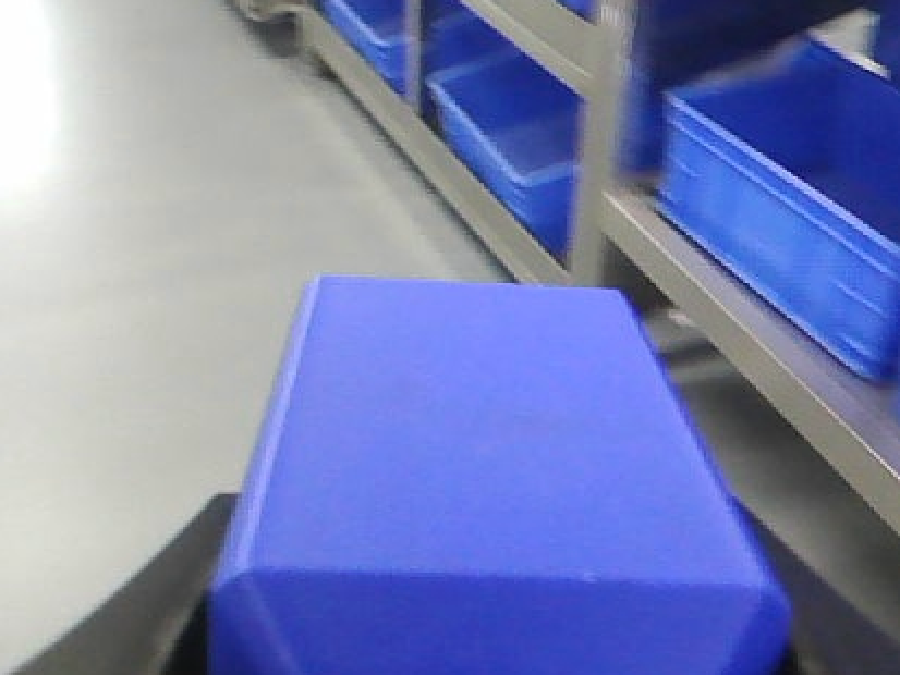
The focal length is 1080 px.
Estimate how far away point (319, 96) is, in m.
2.632
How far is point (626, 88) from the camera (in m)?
1.425
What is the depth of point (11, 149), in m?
2.362
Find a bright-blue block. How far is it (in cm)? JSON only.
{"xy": [495, 602], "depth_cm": 8.7}
